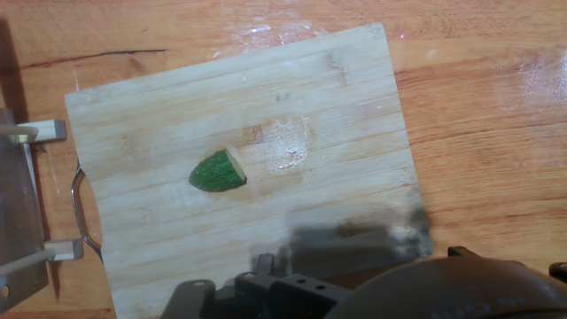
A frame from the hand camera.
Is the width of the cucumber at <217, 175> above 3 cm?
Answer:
Yes
